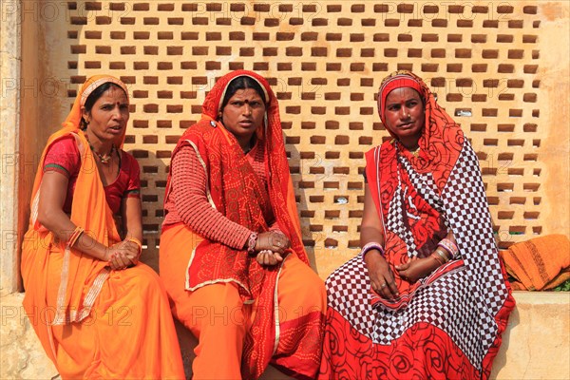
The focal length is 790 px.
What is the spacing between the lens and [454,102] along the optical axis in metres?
4.93

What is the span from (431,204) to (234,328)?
126 centimetres

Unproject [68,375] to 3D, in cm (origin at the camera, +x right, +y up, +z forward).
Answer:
(-105, -91, 385)

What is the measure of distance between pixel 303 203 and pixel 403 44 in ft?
3.86

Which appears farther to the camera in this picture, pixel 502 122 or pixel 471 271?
pixel 502 122

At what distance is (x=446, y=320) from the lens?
12.3ft

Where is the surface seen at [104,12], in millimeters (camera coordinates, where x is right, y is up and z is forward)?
(-1118, 1094, 4867)

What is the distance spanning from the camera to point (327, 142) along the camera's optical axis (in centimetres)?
491

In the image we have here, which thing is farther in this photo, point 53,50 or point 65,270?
point 53,50

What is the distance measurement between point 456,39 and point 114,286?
2.60 meters

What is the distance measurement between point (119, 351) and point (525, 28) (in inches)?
124

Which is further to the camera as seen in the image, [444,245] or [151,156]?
[151,156]

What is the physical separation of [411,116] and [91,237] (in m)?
1.79

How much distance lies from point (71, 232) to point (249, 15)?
1.82 m

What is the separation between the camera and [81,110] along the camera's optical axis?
4258 millimetres

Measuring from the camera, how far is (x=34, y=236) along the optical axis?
4129mm

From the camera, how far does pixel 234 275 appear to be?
3.92 m

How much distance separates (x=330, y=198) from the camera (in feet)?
16.1

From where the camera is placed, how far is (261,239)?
4.05 m

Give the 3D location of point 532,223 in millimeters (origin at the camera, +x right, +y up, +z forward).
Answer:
(1543, -210, 4914)

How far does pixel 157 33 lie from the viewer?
4.88 m
